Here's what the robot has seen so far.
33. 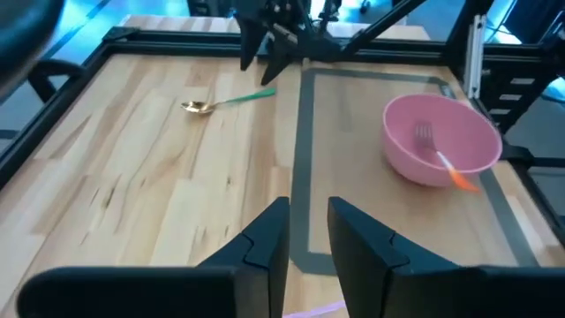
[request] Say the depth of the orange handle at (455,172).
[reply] 33.1 cm
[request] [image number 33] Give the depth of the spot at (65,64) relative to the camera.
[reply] 51.7 cm
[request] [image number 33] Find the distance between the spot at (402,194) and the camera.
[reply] 39.6 cm
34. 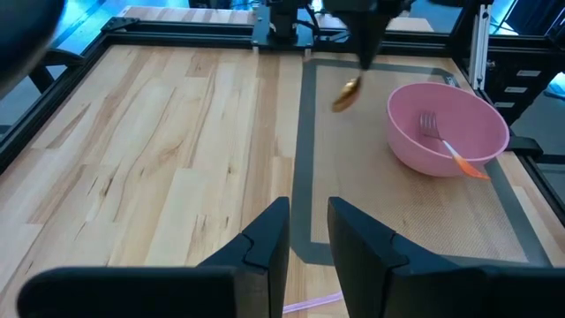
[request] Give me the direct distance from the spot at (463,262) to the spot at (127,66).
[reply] 64.0 cm
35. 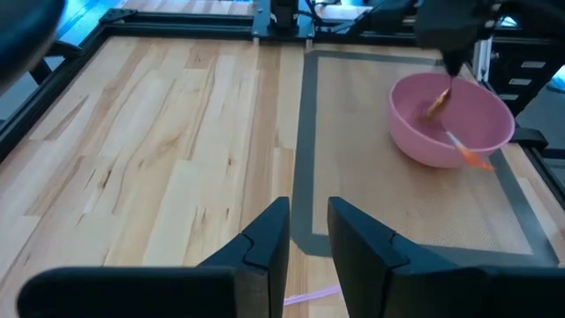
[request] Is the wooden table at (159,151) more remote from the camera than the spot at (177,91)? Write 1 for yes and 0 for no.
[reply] 0
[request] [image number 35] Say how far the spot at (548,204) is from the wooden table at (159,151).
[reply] 51.7 cm
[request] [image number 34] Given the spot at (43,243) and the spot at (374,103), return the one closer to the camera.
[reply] the spot at (43,243)
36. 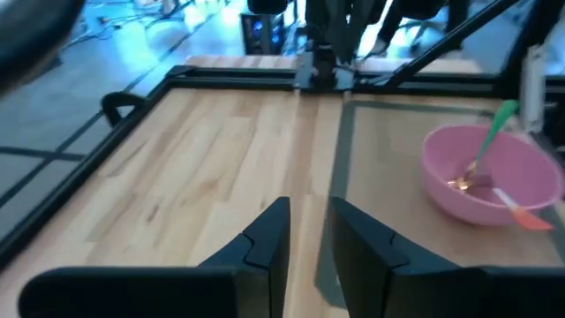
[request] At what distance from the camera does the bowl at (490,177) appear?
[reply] 39.3 cm
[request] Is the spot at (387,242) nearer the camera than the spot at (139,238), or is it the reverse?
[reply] the spot at (387,242)
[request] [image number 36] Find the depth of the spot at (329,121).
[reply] 55.7 cm
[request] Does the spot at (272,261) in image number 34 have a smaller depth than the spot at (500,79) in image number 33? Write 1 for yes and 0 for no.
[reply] 1
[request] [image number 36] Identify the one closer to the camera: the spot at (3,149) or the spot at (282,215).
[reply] the spot at (282,215)
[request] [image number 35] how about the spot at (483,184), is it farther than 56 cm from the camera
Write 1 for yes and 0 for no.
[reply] 0
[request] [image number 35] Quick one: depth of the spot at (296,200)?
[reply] 35.7 cm
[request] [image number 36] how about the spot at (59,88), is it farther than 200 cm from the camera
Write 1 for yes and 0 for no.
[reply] 1
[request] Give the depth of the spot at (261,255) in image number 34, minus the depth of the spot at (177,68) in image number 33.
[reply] -52.7 cm
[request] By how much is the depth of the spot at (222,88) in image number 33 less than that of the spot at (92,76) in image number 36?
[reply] 232.7 cm
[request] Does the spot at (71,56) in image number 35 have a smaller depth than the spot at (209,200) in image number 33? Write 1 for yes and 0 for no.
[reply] 0
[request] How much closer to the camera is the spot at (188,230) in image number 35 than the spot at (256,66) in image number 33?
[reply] 26.8 cm
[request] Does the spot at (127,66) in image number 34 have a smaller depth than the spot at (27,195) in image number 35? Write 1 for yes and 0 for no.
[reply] 0
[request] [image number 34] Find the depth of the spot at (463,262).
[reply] 32.0 cm
